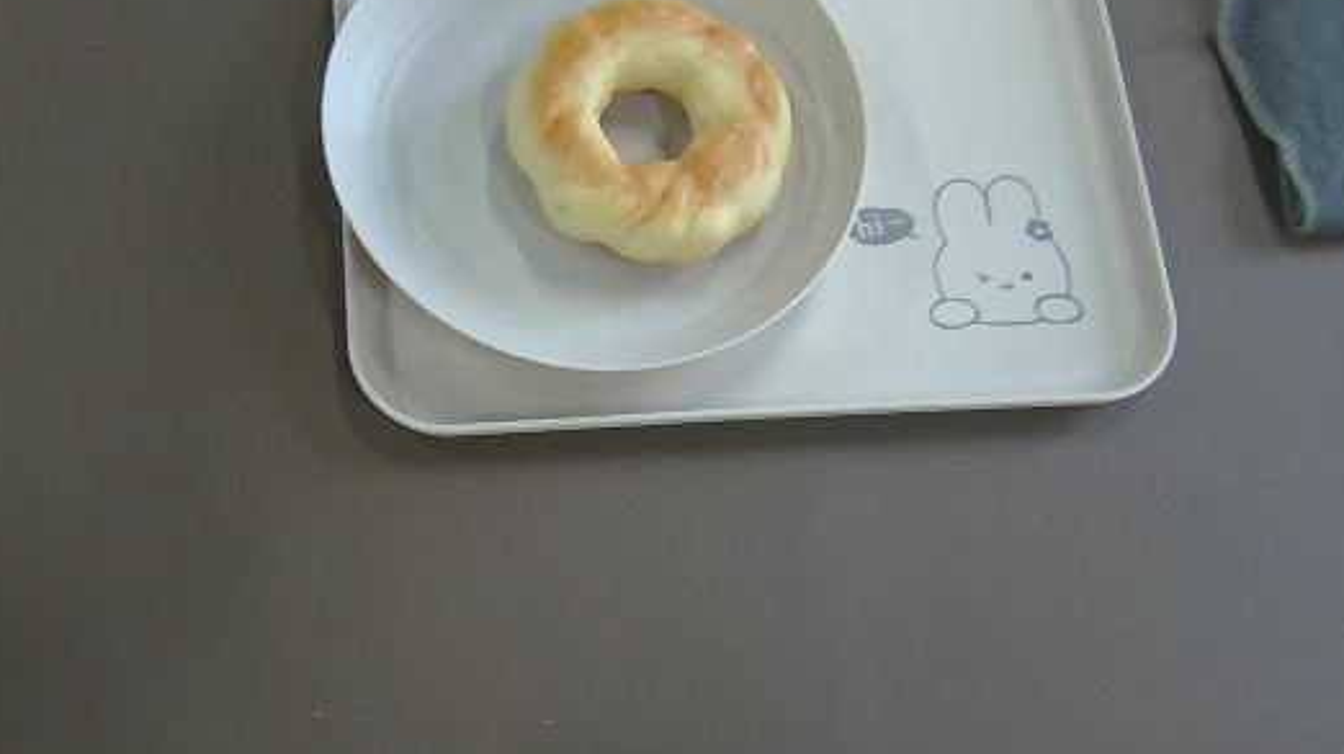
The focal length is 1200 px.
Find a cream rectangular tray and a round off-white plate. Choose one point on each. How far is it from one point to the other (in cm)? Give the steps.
Cream rectangular tray: pixel (974, 19), depth ≈ 48.8 cm
Round off-white plate: pixel (436, 39), depth ≈ 45.9 cm
Offset across the image ≈ 21.7 cm
Depth offset = 48.8 - 45.9 = 2.9 cm
Total distance = sqrt(offset across the image^2 + depth offset^2) = sqrt(21.7^2 + 2.9^2) = 21.9 cm
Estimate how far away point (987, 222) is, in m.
0.47
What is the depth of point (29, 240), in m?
0.44
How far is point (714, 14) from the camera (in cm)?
47.2
